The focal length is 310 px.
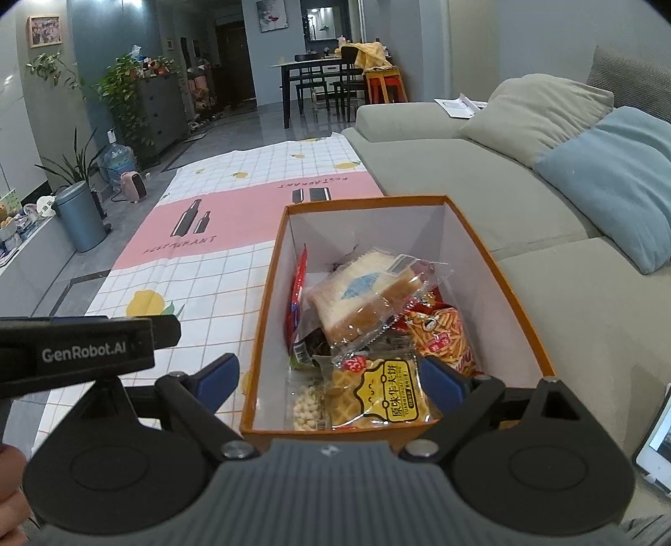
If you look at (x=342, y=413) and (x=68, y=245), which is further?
(x=68, y=245)

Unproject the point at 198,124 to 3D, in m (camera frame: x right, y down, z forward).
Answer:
(-1.932, -2.281, 3.834)

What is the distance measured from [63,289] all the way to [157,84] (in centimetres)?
259.2

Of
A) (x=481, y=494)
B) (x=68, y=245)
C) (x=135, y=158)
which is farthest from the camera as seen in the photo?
(x=135, y=158)

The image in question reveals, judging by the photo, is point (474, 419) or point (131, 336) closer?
point (474, 419)

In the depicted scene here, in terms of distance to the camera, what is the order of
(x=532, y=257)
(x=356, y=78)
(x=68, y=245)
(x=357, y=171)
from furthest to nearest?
1. (x=356, y=78)
2. (x=68, y=245)
3. (x=357, y=171)
4. (x=532, y=257)

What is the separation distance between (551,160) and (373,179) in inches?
18.46

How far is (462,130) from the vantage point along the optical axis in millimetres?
965

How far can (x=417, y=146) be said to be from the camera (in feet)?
2.965

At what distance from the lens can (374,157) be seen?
33.66 inches

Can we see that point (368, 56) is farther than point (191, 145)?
No

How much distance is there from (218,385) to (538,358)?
0.703 ft

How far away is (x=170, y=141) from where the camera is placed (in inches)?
117.46

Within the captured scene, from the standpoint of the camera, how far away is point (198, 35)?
146.47 inches

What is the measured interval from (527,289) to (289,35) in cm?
516.5

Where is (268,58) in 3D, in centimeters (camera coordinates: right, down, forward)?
(-99.6, -350.8, 392.0)

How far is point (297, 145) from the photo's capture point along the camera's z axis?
1.009 m

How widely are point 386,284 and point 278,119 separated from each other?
155.17 inches

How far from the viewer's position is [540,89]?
69.6cm

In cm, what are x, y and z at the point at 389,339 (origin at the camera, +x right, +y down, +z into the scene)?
(5.2, 5.1, 27.9)

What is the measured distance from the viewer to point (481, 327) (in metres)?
0.294

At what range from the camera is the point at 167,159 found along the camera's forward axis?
278.6cm

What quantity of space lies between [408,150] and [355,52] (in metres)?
2.538
